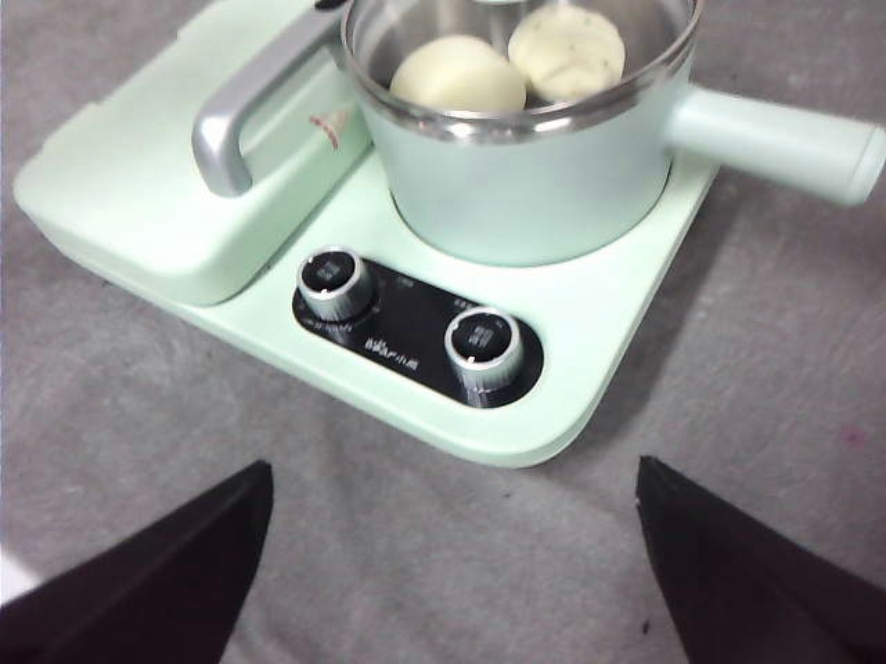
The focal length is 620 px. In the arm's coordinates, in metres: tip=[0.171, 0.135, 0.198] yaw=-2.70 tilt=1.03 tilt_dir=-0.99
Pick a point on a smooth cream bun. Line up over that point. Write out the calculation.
Smooth cream bun: at (457, 72)
Going straight down, the gripper lands at: (545, 650)
Error right in the image ≈ -0.010 m
Error up in the image ≈ 0.216 m
Image right, in the arm's axes = (cos(yaw), sin(yaw)) = (cos(-2.70), sin(-2.70)) = (-0.904, -0.427)
Image up, in the arm's axes = (-sin(yaw), cos(yaw)) = (0.427, -0.904)
Move = error right × image right + error up × image up = -0.010 × (-0.904, -0.427) + 0.216 × (0.427, -0.904) = (0.101, -0.191) m
Target = tip + move = (0.171, 0.135) + (0.101, -0.191) = (0.272, -0.056) m
Length of the move = √(0.101² + (-0.191)²) = 0.216 m
Lined up already (within 0.02 m)? 0.216 ≥ 0.02, so no
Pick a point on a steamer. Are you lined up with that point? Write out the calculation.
Steamer: at (526, 181)
Going straight down, the gripper lands at: (545, 650)
Error right in the image ≈ 0.016 m (as if seen from straight overhead; perspective puts the point's pixel left of the landing spot)
Error up in the image ≈ 0.156 m
Image right, in the arm's axes = (cos(yaw), sin(yaw)) = (cos(-2.70), sin(-2.70)) = (-0.904, -0.427)
Image up, in the arm's axes = (-sin(yaw), cos(yaw)) = (0.427, -0.904)
Move = error right × image right + error up × image up = 0.016 × (-0.904, -0.427) + 0.156 × (0.427, -0.904) = (0.052, -0.148) m
Target = tip + move = (0.171, 0.135) + (0.052, -0.148) = (0.223, -0.013) m
Length of the move = √(0.052² + (-0.148)²) = 0.157 m
Lined up (within 0.02 m)? 0.157 ≥ 0.02, so no
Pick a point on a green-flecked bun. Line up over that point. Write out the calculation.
Green-flecked bun: at (568, 46)
Going straight down, the gripper lands at: (545, 650)
Error right in the image ≈ 0.041 m
Error up in the image ≈ 0.235 m
Image right, in the arm's axes = (cos(yaw), sin(yaw)) = (cos(-2.70), sin(-2.70)) = (-0.904, -0.427)
Image up, in the arm's axes = (-sin(yaw), cos(yaw)) = (0.427, -0.904)
Move = error right × image right + error up × image up = 0.041 × (-0.904, -0.427) + 0.235 × (0.427, -0.904) = (0.063, -0.230) m
Target = tip + move = (0.171, 0.135) + (0.063, -0.230) = (0.234, -0.095) m
Length of the move = √(0.063² + (-0.230)²) = 0.238 m
Lined up already (within 0.02 m)? 0.238 ≥ 0.02, so no
